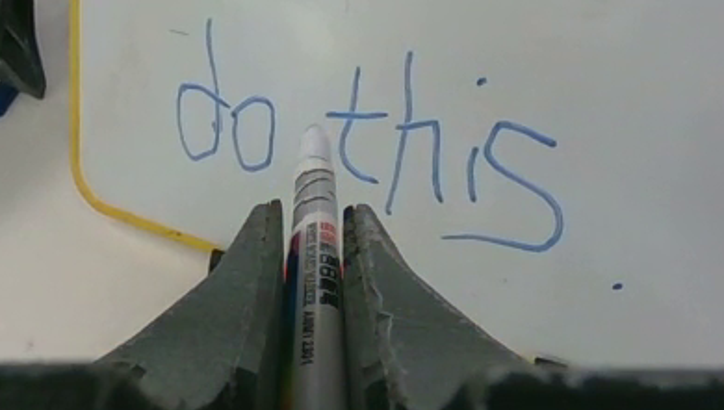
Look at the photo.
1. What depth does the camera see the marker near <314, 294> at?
about 0.122 metres
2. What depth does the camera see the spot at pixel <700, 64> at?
about 0.273 metres
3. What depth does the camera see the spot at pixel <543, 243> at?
about 0.319 metres
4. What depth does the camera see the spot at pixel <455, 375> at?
about 0.077 metres
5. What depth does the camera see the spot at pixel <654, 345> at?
about 0.310 metres
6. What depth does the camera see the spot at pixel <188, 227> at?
about 0.399 metres
